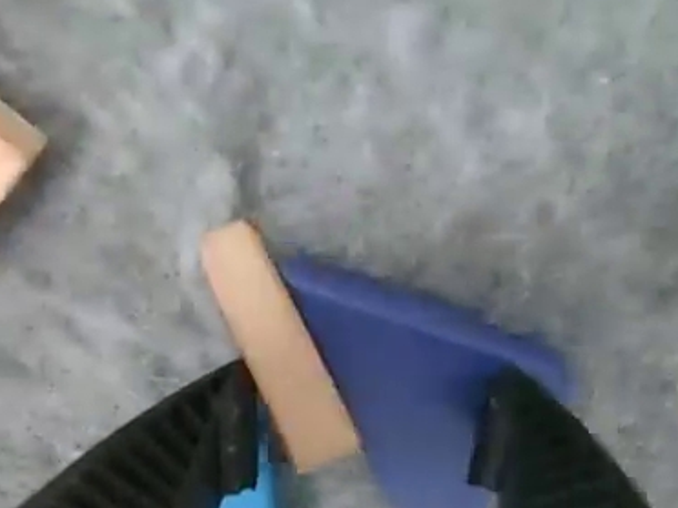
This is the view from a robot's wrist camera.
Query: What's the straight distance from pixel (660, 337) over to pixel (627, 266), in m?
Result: around 0.014 meters
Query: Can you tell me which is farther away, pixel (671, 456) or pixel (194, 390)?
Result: pixel (671, 456)
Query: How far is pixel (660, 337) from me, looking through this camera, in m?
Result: around 0.128 meters
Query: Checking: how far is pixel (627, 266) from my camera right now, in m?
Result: around 0.122 meters
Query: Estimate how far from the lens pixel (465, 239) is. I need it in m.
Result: around 0.120 meters
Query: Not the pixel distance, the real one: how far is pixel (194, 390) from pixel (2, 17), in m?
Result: around 0.056 meters
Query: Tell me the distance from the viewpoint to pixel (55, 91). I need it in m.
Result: around 0.109 meters
